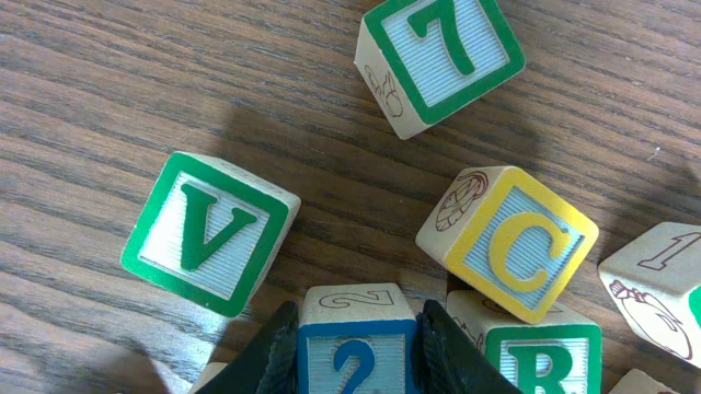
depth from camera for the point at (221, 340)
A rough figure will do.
roughly 11 cm
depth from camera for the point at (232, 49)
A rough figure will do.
roughly 11 cm
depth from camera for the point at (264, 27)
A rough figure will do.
roughly 11 cm
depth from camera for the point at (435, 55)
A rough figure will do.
roughly 8 cm
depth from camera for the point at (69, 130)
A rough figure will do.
roughly 11 cm
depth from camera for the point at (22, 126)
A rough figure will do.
roughly 11 cm
